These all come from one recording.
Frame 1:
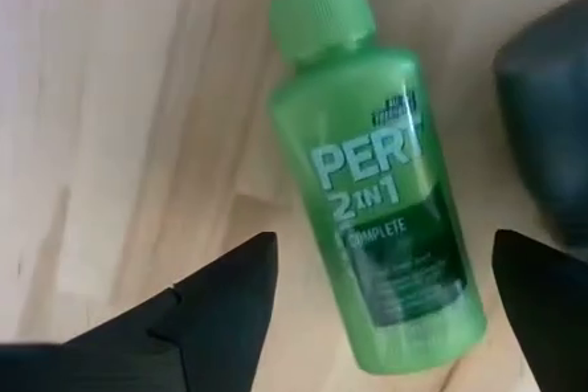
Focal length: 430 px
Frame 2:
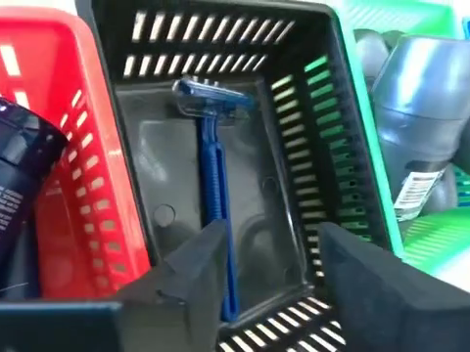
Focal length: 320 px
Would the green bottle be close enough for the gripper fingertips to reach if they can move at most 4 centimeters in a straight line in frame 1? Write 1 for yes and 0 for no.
1
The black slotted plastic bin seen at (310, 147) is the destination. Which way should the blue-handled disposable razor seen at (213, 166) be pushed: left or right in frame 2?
right
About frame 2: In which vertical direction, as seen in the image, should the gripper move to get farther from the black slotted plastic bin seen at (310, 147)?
down
